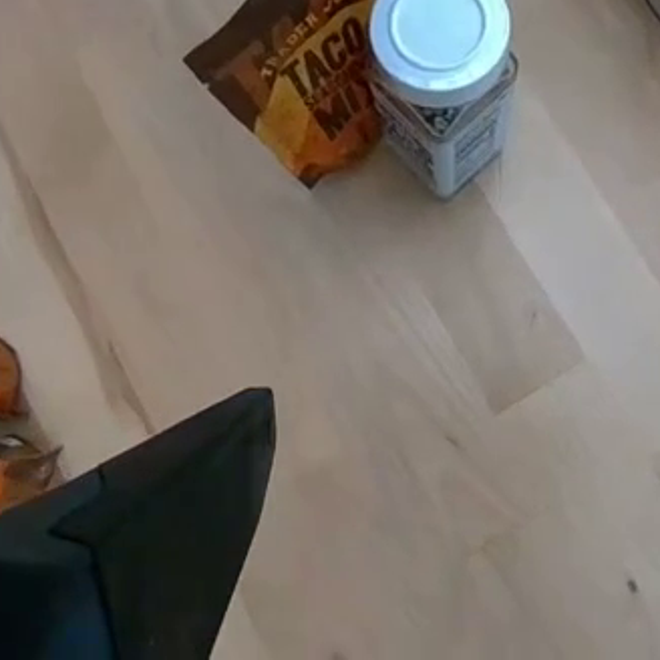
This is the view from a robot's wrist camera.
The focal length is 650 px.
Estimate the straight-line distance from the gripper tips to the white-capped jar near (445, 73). 12.9 centimeters
